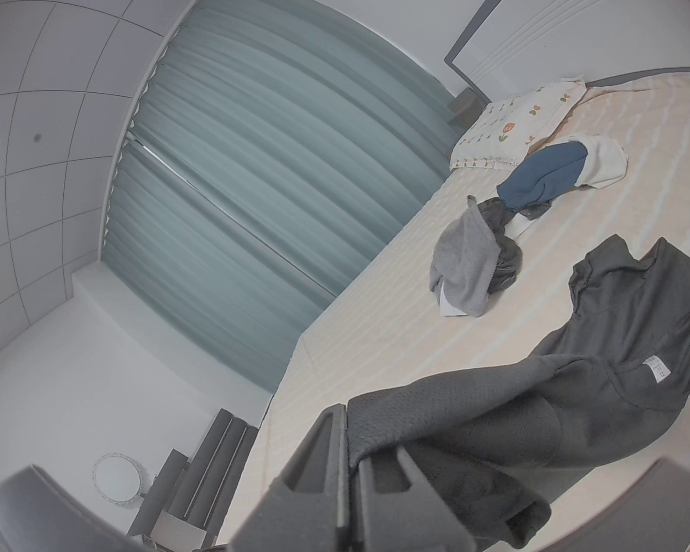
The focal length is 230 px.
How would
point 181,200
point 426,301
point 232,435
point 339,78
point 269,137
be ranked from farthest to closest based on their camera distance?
point 232,435 > point 181,200 > point 269,137 > point 339,78 > point 426,301

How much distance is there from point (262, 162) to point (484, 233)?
1.567m

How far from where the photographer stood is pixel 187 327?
86.80 inches

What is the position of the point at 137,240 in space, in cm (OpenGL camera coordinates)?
(-214.4, 39.3, -182.5)

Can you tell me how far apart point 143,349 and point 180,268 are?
39.95 inches

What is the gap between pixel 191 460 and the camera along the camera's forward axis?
60.65 inches

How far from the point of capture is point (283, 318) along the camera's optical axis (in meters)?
1.982

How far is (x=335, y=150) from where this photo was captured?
55.65 inches

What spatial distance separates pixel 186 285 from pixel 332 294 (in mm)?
1482

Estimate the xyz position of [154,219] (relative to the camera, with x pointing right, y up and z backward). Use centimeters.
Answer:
(-178.2, 55.5, -171.3)

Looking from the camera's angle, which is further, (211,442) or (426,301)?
(211,442)

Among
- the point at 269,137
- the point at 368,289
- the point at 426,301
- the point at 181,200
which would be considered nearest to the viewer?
the point at 426,301

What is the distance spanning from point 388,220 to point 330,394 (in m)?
1.228

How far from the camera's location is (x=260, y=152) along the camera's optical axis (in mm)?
1450

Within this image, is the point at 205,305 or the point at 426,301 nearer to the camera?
the point at 426,301

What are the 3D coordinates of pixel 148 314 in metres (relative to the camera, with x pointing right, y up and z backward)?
(-2.297, -0.428, -2.105)

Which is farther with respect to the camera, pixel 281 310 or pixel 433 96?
pixel 281 310

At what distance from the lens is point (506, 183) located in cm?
43.8

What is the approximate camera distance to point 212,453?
162.6 centimetres

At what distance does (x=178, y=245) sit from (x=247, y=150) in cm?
109.7

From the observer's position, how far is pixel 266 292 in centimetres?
189.1

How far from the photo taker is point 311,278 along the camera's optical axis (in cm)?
179.9

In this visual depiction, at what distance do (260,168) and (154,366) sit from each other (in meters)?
2.305
